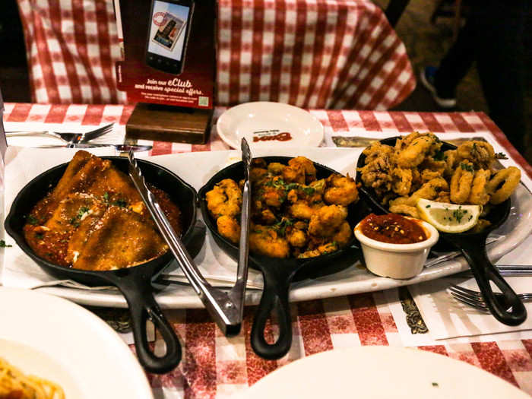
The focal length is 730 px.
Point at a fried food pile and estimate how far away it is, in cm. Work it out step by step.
Pixel: (435, 174)
Edge pixels: (358, 169), (519, 178)
Size in the image = sqrt((519 - 358)^2 + (178 - 169)^2) = 161 px
Actual size ≈ 16.9 cm
Distance = focal length * actual size / size in the image = 730 * 16.9 / 161 = 76.6 cm
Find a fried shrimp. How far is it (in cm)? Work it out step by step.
Pixel: (287, 210)
Edge pixels: (208, 207), (346, 211)
Size in the image = sqrt((346 - 208)^2 + (211 - 207)^2) = 138 px
Actual size ≈ 13.7 cm
Distance = focal length * actual size / size in the image = 730 * 13.7 / 138 = 72.5 cm
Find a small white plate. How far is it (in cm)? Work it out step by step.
Pixel: (269, 125)
Edge pixels: (216, 122), (322, 128)
Size in the image = sqrt((322 - 216)^2 + (128 - 122)^2) = 106 px
Actual size ≈ 14.0 cm
Distance = focal length * actual size / size in the image = 730 * 14.0 / 106 = 96.4 cm
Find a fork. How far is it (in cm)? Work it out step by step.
Pixel: (65, 134)
Edge pixels: (5, 135), (112, 129)
Size in the image = sqrt((112 - 5)^2 + (135 - 129)^2) = 107 px
Actual size ≈ 12.9 cm
Distance = focal length * actual size / size in the image = 730 * 12.9 / 107 = 88.0 cm
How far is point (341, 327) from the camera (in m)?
0.689
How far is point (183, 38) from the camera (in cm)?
86.9
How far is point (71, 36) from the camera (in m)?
1.115
